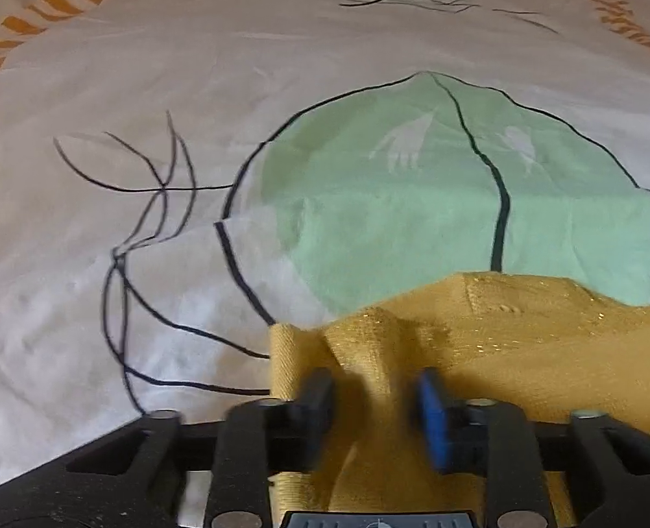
- Determine whether the mustard-yellow knitted garment at 611,357 is located at a distance greater than 10 in from the camera. Reply YES or NO.
- NO
- Distance of the spot at pixel 205,199 from the lens? No need to be exact.
- 9 in
- What depth would a depth sensor at the camera report for the spot at pixel 178,255? No need to be exact.
- 7 in
- I'd like the distance from the camera to the spot at pixel 28,204. No need to be exact.
- 8 in
- Based on this photo, what's the distance between the spot at pixel 178,255 and the mustard-yellow knitted garment at 611,357? No need to be exact.
- 7 in
- Which one's further back, the spot at pixel 582,67 or the spot at pixel 312,305?
- The spot at pixel 582,67
